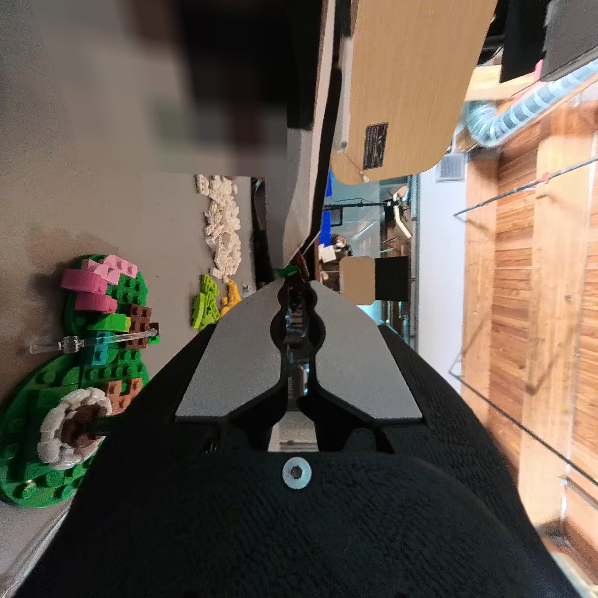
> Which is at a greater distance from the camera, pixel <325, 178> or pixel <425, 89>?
Pixel <425, 89>.
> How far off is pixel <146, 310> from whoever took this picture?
Approx. 14.6 cm.
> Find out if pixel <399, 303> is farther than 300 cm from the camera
Yes.
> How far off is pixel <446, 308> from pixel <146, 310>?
Approx. 439.0 cm.
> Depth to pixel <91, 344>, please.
Approx. 11.3 cm.
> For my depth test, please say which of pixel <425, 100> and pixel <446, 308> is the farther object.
Pixel <446, 308>.
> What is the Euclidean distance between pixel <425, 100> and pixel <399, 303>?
Approx. 395.8 cm.
